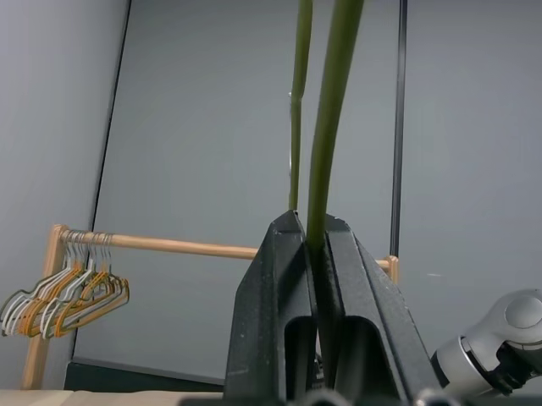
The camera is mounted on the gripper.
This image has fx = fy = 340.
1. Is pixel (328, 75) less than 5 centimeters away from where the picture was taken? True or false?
False
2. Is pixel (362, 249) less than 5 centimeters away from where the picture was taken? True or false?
False
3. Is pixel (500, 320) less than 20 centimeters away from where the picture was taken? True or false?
False
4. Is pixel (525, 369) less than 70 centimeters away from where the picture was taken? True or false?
True
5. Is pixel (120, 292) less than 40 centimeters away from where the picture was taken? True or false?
False
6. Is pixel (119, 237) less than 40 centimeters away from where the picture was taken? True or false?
False
